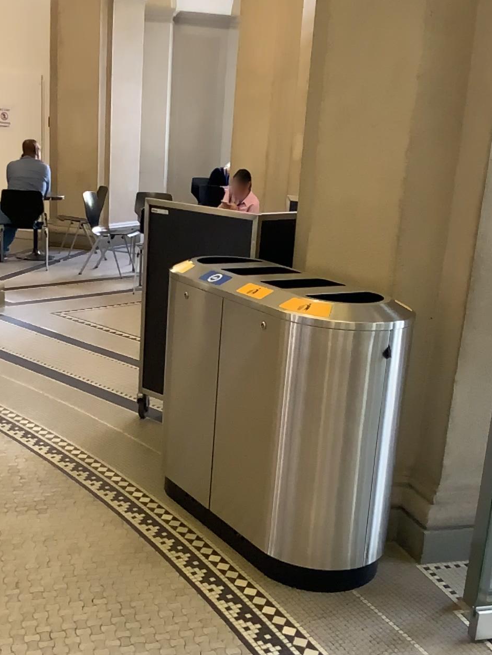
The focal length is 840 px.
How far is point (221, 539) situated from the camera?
10.5ft

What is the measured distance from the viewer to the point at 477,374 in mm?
3086

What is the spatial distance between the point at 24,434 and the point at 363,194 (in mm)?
2078

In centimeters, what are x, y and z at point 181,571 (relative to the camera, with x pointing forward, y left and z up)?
(297, 23, -88)

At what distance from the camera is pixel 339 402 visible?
2.72 meters

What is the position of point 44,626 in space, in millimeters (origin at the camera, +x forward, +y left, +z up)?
(2577, 633, -940)

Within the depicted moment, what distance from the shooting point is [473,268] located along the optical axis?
3046 millimetres

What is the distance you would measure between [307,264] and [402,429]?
800 mm

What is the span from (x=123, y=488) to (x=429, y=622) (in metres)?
1.45

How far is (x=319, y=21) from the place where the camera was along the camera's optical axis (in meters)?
3.37

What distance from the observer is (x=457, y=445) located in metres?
3.18

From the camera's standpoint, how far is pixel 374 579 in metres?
3.01

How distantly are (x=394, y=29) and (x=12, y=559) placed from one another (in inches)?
93.6

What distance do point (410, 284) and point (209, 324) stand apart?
0.77 meters

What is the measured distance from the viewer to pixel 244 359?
2962 millimetres

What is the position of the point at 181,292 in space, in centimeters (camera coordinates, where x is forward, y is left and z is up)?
(331, 25, 14)

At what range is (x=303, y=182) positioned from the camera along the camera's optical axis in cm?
360
